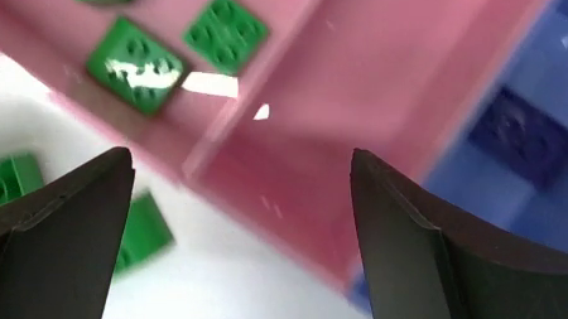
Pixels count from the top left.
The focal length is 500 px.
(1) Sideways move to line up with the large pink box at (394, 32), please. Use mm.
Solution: Around 74 mm right.
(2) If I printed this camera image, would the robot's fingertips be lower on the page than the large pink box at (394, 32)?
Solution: Yes.
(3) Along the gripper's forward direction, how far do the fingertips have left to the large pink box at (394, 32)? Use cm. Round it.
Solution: 11 cm along the approach axis.
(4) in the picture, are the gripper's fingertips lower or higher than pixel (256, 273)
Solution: The gripper's fingertips are higher in the picture.
